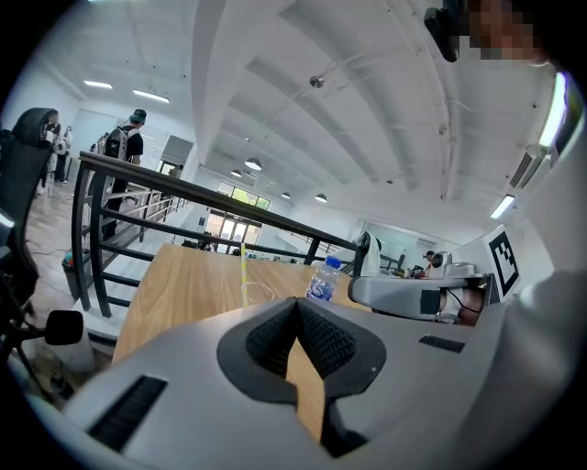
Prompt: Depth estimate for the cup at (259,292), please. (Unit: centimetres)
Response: Approximately 45.3 centimetres.

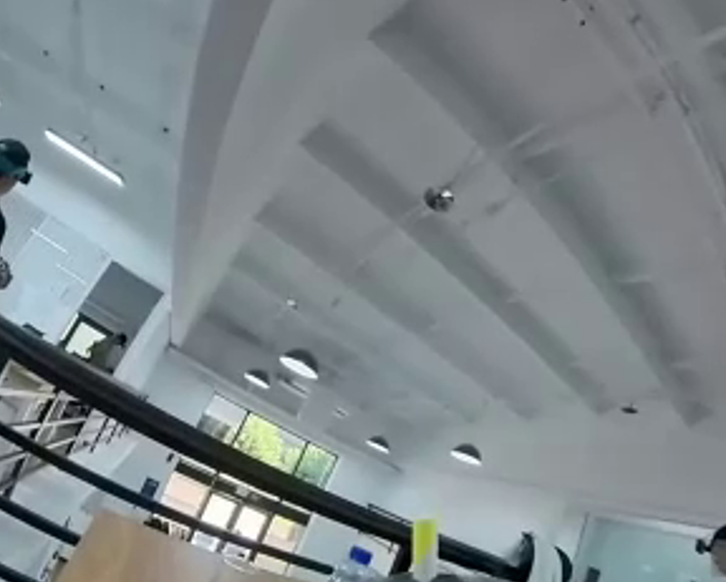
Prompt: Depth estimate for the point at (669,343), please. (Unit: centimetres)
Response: Approximately 358.4 centimetres.

